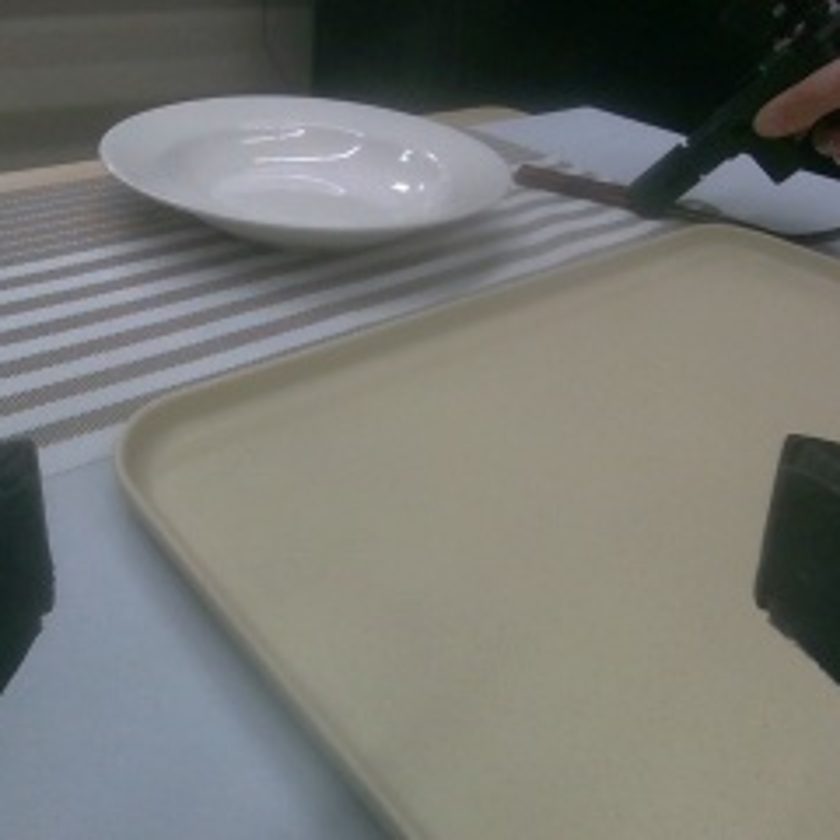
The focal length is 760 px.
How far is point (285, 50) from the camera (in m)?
1.681
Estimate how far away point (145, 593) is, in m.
0.196
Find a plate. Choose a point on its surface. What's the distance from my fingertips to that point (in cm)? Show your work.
Where the fingertips would meet: pixel (394, 463), depth ≈ 11.2 cm
Plate: pixel (306, 173), depth ≈ 44.9 cm
Ahead = object depth - fingertip depth = 44.9 - 11.2 = 33.7 cm
Right of the fingertips ≈ -2.0 cm
Down from the fingertips ≈ -15.2 cm
Distance = √(ahead² + right² + down²) = √(33.7² + (-2.0)² + (-15.2)²) = 37.0 cm
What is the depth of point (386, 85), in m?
1.367
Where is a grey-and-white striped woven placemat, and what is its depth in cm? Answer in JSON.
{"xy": [54, 299], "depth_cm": 31.8}
